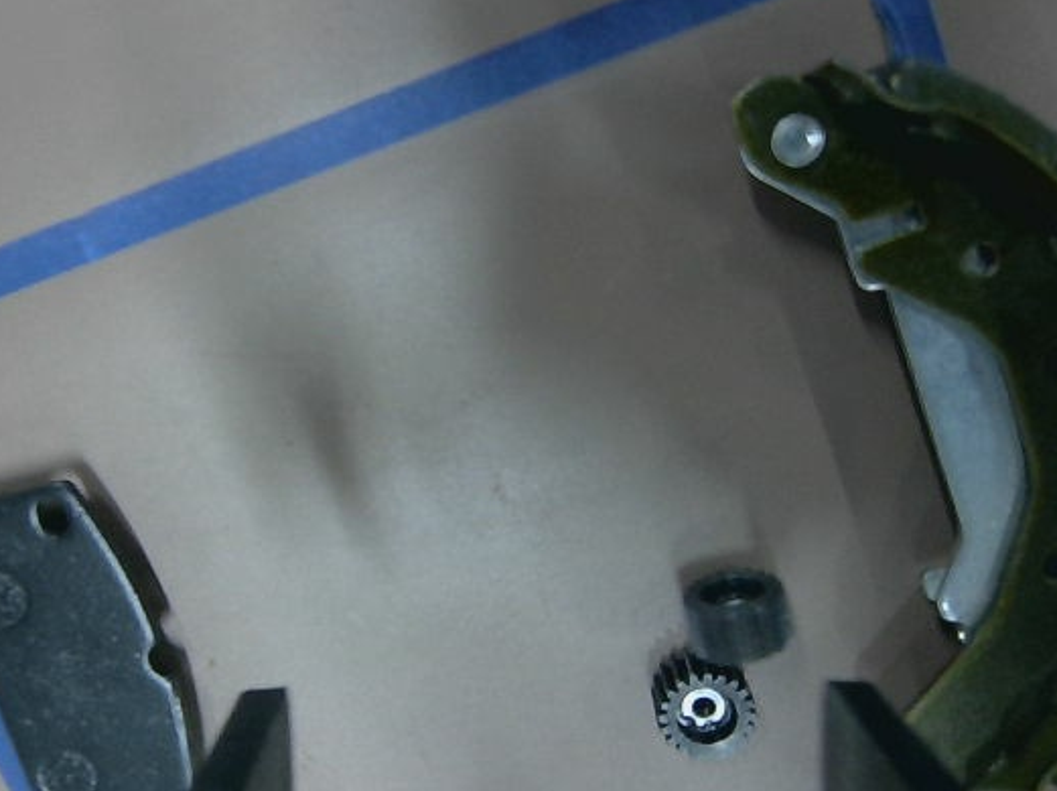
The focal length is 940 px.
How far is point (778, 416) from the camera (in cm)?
20.0
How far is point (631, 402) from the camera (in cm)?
20.1
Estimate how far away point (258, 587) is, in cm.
21.4
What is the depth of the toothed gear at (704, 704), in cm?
20.9
